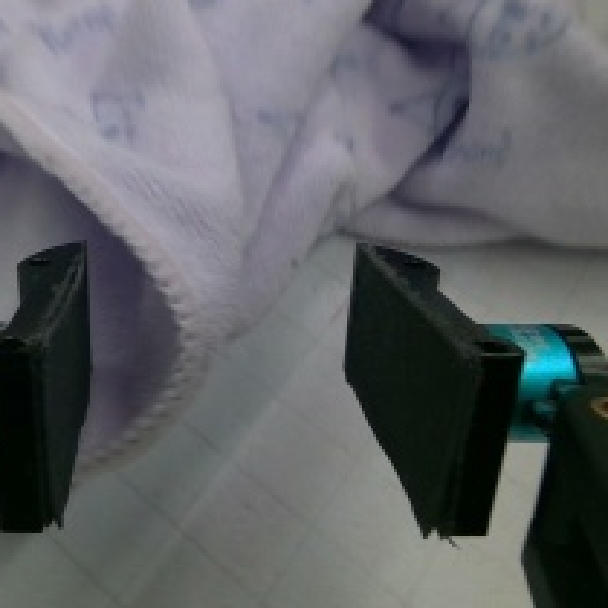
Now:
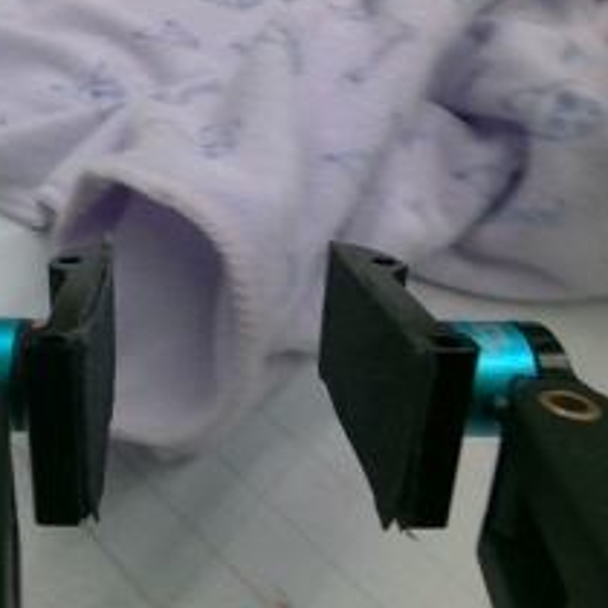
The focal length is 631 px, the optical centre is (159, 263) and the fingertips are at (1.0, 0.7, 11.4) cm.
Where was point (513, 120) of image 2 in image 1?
[452, 35]
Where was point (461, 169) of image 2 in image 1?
[398, 101]
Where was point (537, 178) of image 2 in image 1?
[480, 105]
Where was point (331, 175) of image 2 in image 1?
[255, 129]
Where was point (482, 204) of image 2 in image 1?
[423, 142]
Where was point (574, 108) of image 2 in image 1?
[522, 17]
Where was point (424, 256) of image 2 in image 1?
[361, 207]
